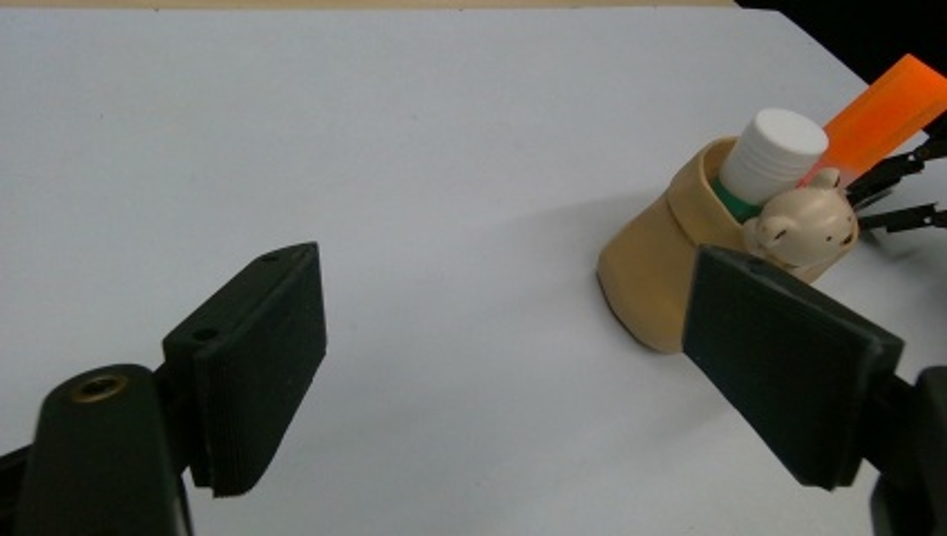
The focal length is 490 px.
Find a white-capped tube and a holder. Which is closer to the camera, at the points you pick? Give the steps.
White-capped tube: at (776, 144), depth ≈ 16.4 cm
Holder: at (657, 269), depth ≈ 20.8 cm
Comparison: 16.4 < 20.8
Closer: white-capped tube
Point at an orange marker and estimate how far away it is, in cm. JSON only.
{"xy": [887, 110], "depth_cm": 18.2}
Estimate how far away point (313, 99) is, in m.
0.27
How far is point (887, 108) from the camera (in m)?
0.18
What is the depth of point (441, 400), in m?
0.19
